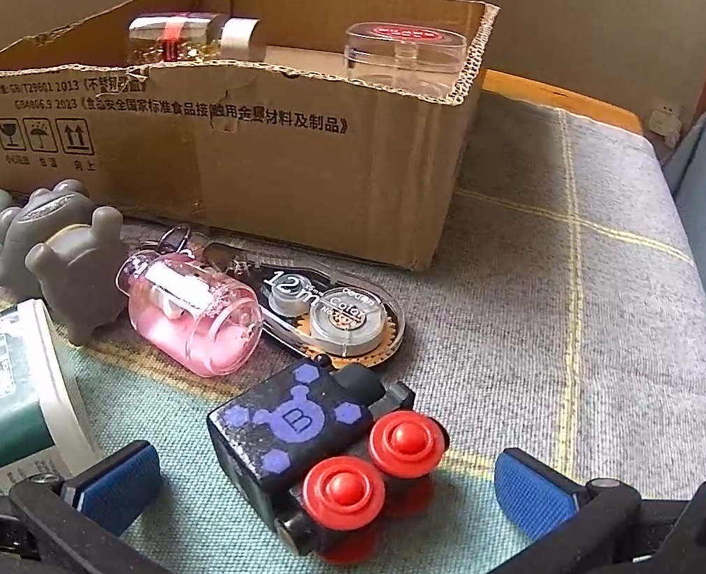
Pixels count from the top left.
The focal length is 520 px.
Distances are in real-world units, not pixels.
Input: what is distance between point (369, 533) and point (203, 258)
Output: 12.7 cm
Input: Guess how far point (303, 121) is from the lens.
Output: 17.6 cm
Input: Measure how far point (303, 121) and point (102, 392) are from each other.
Output: 11.8 cm
Input: point (369, 533) vs point (24, 148), which is further away
Output: Point (24, 148)
